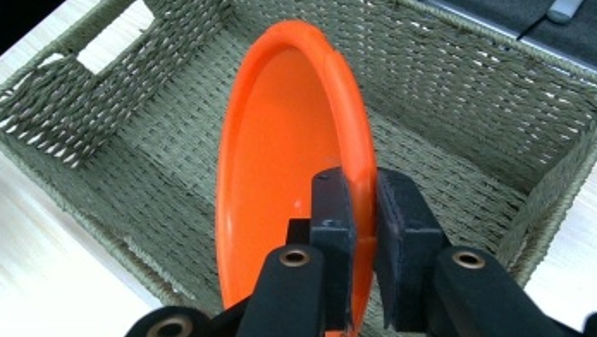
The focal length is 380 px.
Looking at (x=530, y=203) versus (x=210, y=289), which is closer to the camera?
(x=530, y=203)

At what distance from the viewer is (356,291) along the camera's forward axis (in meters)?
0.09

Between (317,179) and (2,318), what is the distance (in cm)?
40.4

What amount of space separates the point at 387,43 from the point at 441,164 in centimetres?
11.7

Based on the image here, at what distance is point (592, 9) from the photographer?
1.24 m

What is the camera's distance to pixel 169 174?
0.38 meters

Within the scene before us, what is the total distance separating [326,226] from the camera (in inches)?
2.99

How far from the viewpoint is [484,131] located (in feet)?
1.06

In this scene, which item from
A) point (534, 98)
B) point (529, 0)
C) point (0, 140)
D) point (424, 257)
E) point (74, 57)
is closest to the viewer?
point (424, 257)

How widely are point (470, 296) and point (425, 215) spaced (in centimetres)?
2.2

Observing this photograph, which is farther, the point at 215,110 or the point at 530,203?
the point at 215,110

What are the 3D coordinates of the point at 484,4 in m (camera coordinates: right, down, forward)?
(0.685, -0.605, 1.332)

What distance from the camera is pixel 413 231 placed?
7.2 cm

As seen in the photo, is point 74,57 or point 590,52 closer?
point 74,57

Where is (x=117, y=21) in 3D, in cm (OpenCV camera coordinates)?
(-22.9, -18.7, 48.9)

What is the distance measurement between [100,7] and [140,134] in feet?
0.42

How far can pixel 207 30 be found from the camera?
0.42 metres

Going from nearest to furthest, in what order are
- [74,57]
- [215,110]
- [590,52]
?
[74,57] < [215,110] < [590,52]

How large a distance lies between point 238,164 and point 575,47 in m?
1.43

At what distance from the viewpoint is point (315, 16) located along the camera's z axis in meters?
0.35

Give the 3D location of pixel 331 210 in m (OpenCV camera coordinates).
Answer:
(0.007, 0.009, 0.082)

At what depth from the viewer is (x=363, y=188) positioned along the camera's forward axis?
0.306 ft

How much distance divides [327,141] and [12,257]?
1.231ft
